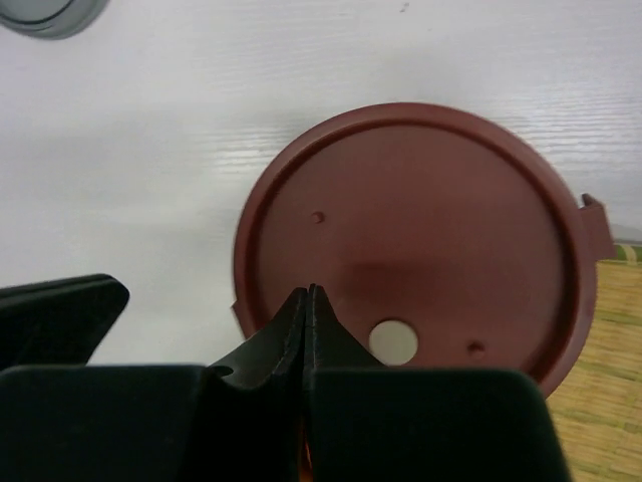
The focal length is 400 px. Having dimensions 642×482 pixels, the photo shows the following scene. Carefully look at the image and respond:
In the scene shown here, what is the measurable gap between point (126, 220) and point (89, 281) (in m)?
0.171

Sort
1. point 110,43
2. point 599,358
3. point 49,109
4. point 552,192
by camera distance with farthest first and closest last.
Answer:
point 49,109
point 110,43
point 599,358
point 552,192

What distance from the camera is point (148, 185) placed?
0.984ft

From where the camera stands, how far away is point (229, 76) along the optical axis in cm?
26.2

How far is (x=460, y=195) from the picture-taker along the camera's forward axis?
154 mm

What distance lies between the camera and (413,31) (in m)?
0.225

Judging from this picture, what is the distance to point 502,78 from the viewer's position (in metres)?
0.218

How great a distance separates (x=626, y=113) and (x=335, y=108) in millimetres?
158

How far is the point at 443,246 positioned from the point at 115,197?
26.3 centimetres

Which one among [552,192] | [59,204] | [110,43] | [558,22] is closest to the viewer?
[552,192]

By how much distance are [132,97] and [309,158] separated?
7.58 inches

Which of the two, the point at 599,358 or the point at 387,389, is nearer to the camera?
the point at 387,389

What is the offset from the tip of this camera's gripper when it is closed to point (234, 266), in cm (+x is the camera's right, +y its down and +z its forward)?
(-3.5, -0.9, 3.3)

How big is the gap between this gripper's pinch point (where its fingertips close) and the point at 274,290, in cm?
4.2

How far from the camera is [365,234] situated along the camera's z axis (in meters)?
0.169

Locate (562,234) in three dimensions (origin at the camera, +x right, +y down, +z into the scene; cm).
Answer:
(8.8, -0.3, 14.5)

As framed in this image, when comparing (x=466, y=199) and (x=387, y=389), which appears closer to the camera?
(x=387, y=389)

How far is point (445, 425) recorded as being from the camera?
3.1 cm

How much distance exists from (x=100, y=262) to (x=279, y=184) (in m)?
0.238

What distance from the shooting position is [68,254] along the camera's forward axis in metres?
0.341

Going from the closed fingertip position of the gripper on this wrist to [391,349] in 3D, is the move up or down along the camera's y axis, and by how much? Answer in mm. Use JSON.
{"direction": "down", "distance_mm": 28}

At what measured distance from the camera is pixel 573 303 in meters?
0.148

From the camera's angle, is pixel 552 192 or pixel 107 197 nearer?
pixel 552 192

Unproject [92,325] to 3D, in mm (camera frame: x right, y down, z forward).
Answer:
(-92, 33, 158)

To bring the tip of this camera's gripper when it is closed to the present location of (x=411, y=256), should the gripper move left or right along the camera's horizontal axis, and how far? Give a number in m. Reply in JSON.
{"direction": "right", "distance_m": 0.042}

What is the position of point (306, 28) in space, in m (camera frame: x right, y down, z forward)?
(-0.010, -0.132, 0.241)

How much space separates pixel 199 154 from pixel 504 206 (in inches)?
8.30
